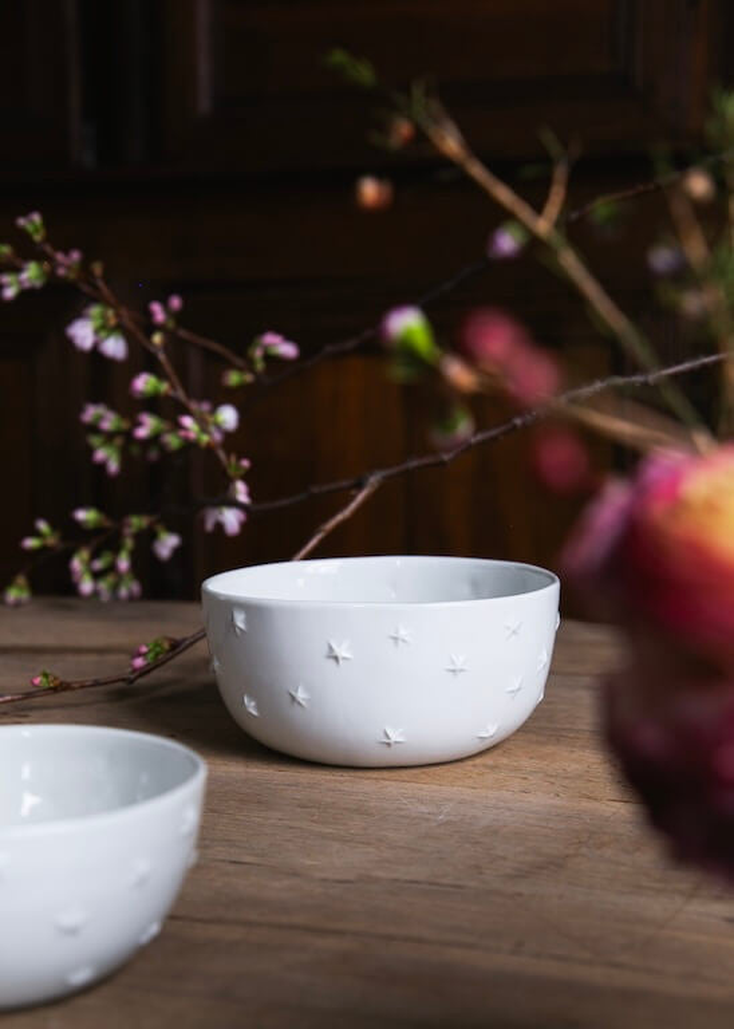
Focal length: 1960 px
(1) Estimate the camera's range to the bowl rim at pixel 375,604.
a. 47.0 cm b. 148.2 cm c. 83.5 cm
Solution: c.
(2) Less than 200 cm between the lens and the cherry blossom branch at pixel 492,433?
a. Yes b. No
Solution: a.
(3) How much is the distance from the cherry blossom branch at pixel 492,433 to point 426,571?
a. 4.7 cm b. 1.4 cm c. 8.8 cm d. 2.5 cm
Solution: c.
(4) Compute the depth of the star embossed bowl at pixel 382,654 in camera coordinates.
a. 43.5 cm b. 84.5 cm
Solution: b.
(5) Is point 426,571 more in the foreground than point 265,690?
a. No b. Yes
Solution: a.
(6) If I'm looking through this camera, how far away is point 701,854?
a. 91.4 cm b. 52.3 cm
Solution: b.
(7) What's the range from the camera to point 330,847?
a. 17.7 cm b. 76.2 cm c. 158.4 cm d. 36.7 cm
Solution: b.
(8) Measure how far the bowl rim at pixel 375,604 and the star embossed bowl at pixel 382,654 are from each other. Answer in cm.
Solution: 2.4 cm
